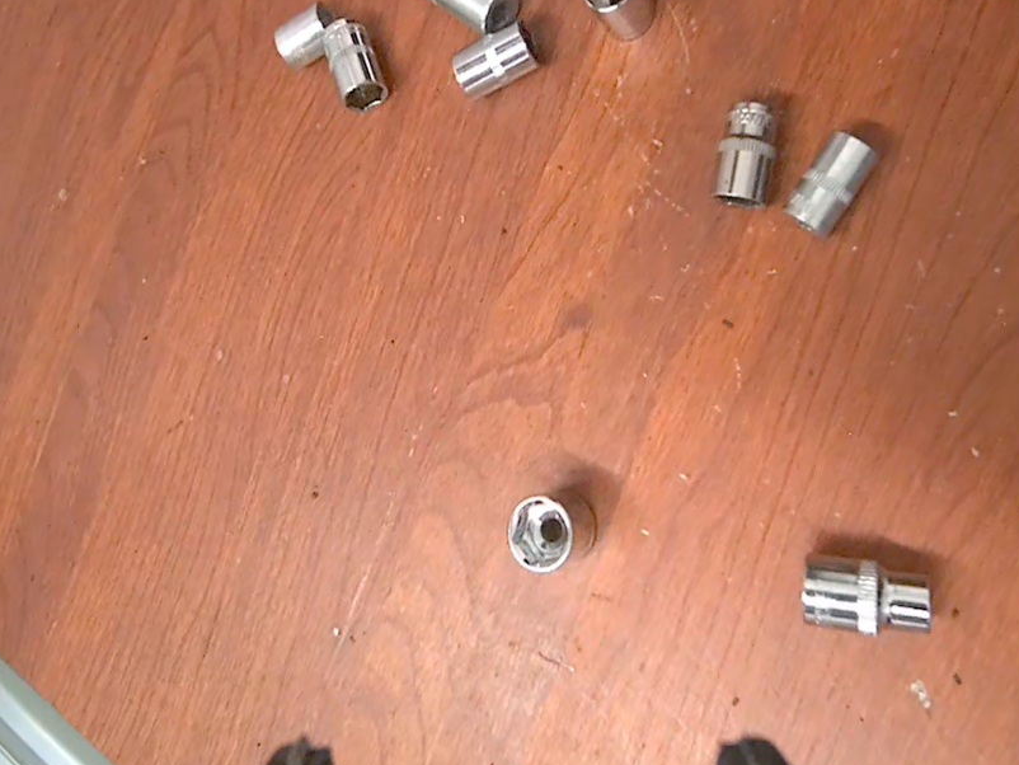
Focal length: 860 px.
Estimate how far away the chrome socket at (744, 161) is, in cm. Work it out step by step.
Real size ≈ 2.7 cm
Edges: (736, 206), (756, 101)
Apparent size = sqrt((756 - 736)^2 + (206 - 101)^2) = 107 px
Distance = focal length * real size / apparent size = 860 * 2.7 / 107 = 21.7 cm
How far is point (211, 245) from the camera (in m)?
0.321
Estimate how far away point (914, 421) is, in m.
0.217
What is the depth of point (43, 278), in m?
0.357
